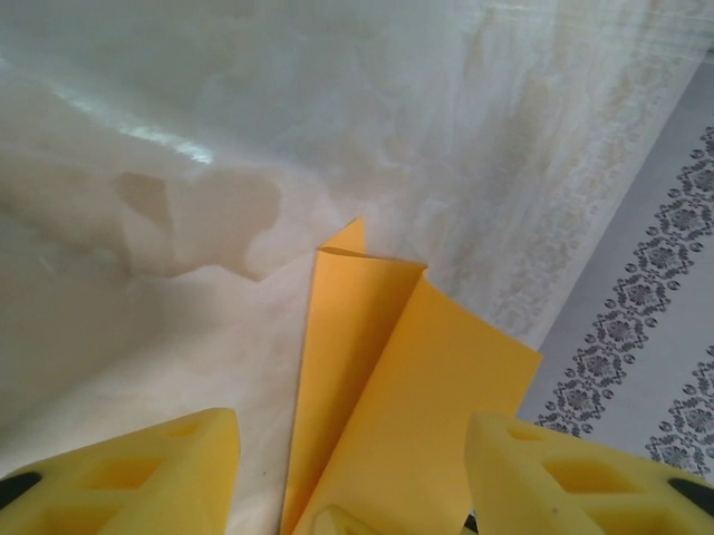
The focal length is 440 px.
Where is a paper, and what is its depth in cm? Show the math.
Position in the image: (399, 365)
Edge pixels: (301, 375), (519, 402)
Span in pixels = √((519 − 301)² + (402 − 375)²) = 220 px
Physical span ≈ 7.2 cm
Distance = focal length × physical span ÷ span in pixels = 440 × 7.2 ÷ 220 = 14.4 cm
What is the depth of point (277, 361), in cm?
13.9
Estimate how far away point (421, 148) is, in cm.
14.6
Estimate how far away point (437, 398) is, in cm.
14.5
